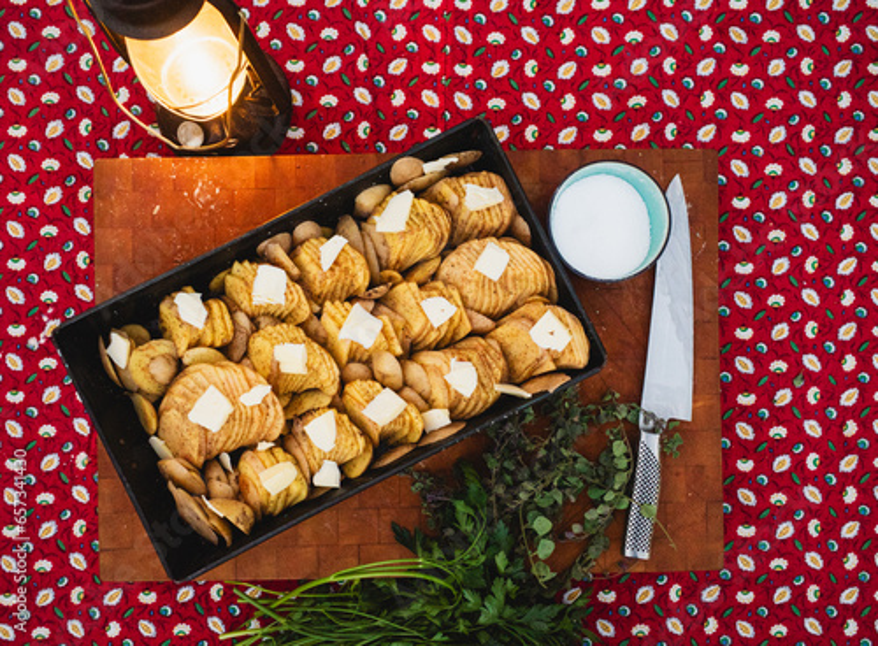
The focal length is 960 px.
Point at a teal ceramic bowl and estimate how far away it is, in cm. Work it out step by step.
Location: (585, 230)
Opposite edges: (550, 232), (666, 204)
Apparent span = sqrt((666 - 550)^2 + (232 - 204)^2) = 119 px
Physical span: about 10.2 cm
Depth = focal length * physical span / apparent span = 960 * 10.2 / 119 = 82.3 cm
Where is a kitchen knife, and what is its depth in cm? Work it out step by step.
Location: (664, 369)
Opposite edges: (640, 555), (678, 176)
Apparent span = sqrt((678 - 640)^2 + (555 - 176)^2) = 381 px
Physical span: about 34.6 cm
Depth = focal length * physical span / apparent span = 960 * 34.6 / 381 = 87.2 cm
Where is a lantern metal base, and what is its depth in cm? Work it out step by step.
Location: (243, 122)
Opposite edges: (165, 136), (292, 111)
Apparent span = sqrt((292 - 165)^2 + (136 - 111)^2) = 129 px
Physical span: about 11.8 cm
Depth = focal length * physical span / apparent span = 960 * 11.8 / 129 = 87.8 cm
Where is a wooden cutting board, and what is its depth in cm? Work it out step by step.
Location: (359, 523)
Opposite edges: (100, 292), (717, 408)
Apparent span = sqrt((717 - 100)^2 + (408 - 292)^2) = 628 px
Physical span: about 57.4 cm
Depth = focal length * physical span / apparent span = 960 * 57.4 / 628 = 87.7 cm
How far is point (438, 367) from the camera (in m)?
0.75
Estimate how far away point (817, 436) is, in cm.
101.7
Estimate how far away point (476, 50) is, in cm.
101.5
